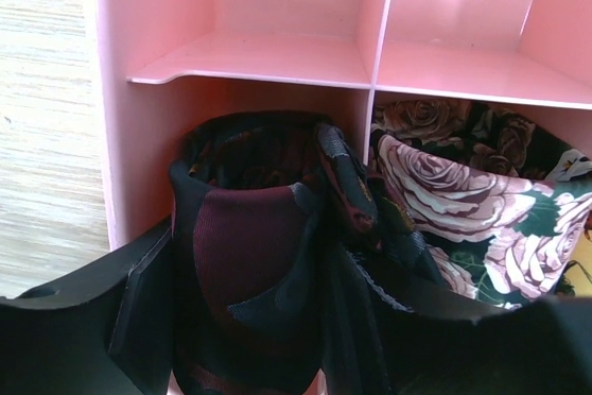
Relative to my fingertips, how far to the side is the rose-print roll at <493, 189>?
Right by 2.2 in.
